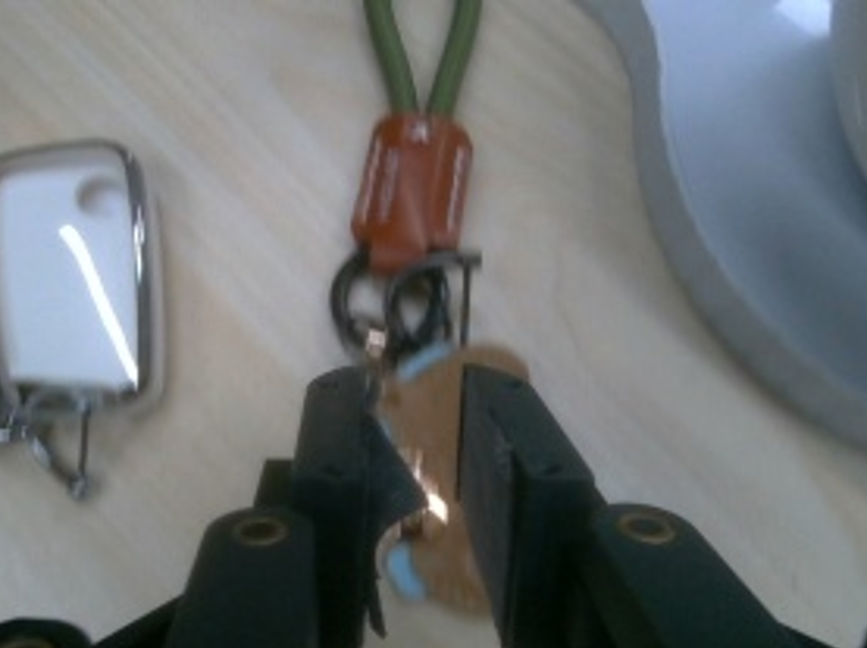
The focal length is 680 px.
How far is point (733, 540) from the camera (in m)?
0.146
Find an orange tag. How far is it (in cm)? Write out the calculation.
Position in the image: (420, 151)
Edges: (399, 271), (423, 116)
Apparent span = sqrt((423 - 399)^2 + (271 - 116)^2) = 157 px
Actual span ≈ 3.8 cm
Depth = focal length * actual span / apparent span = 680 * 3.8 / 157 = 16.5 cm
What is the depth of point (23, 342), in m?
0.152
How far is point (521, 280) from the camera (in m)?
0.162
